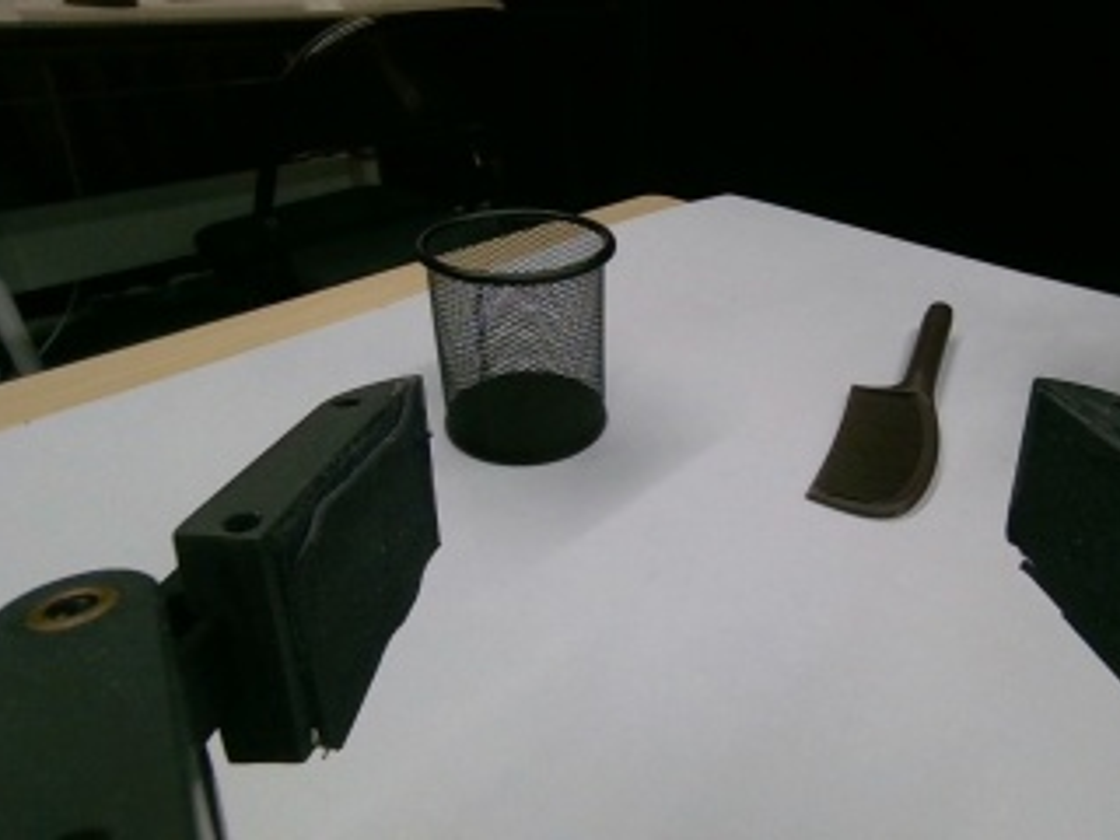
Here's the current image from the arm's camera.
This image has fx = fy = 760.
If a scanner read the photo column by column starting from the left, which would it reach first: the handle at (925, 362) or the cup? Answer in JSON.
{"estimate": "the cup"}

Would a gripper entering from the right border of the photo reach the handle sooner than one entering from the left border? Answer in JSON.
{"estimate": "yes"}

